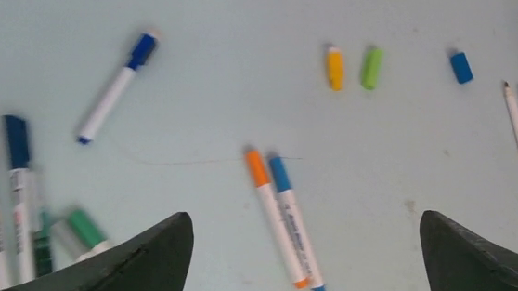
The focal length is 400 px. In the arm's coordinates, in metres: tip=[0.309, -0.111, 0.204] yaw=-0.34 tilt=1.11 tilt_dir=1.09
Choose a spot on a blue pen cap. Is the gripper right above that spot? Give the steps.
Blue pen cap: at (16, 125)
Spot straight below the gripper: (245, 243)
Error right in the image ≈ -0.173 m
Error up in the image ≈ 0.082 m
Image right, in the arm's axes = (cos(yaw), sin(yaw)) = (cos(-0.34), sin(-0.34)) = (0.943, -0.333)
Image up, in the arm's axes = (-sin(yaw), cos(yaw)) = (0.333, 0.943)
Move = error right × image right + error up × image up = -0.173 × (0.943, -0.333) + 0.082 × (0.333, 0.943) = (-0.136, 0.135) m
Goal = tip + move = (0.309, -0.111) + (-0.136, 0.135) = (0.173, 0.024) m
Distance to move = √((-0.136)² + 0.135²) = 0.192 m
Lined up (within 0.02 m)? 0.192 ≥ 0.02, so no
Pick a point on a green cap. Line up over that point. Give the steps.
Green cap: at (79, 219)
Spot straight below the gripper: (245, 243)
Error right in the image ≈ -0.125 m
Error up in the image ≈ 0.015 m
Image right, in the arm's axes = (cos(yaw), sin(yaw)) = (cos(-0.34), sin(-0.34)) = (0.943, -0.333)
Image up, in the arm's axes = (-sin(yaw), cos(yaw)) = (0.333, 0.943)
Move = error right × image right + error up × image up = -0.125 × (0.943, -0.333) + 0.015 × (0.333, 0.943) = (-0.113, 0.056) m
Goal = tip + move = (0.309, -0.111) + (-0.113, 0.056) = (0.196, -0.055) m
Distance to move = √((-0.113)² + 0.056²) = 0.126 m
Lined up already (within 0.02 m)? 0.126 ≥ 0.02, so no
